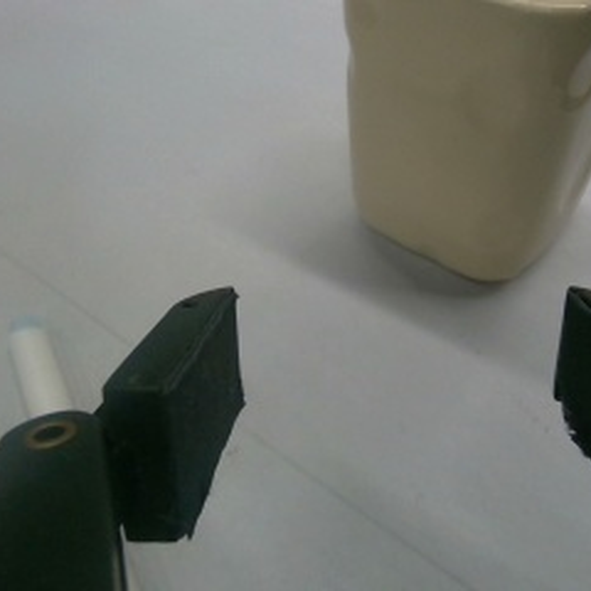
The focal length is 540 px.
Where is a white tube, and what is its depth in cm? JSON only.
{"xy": [45, 397], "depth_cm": 17.5}
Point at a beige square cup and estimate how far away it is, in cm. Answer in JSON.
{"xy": [488, 80], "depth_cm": 14.7}
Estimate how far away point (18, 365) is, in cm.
18.4
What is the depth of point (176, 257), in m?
0.227
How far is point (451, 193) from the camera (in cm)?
18.1
